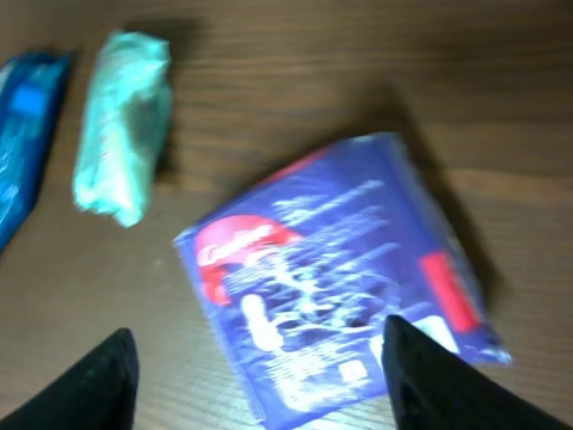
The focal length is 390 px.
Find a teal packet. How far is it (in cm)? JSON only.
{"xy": [127, 115], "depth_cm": 23.2}
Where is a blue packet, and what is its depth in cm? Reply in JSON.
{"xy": [18, 108], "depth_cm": 27.4}
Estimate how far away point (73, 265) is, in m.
0.302
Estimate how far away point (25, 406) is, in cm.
6.1
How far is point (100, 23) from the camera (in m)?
0.287
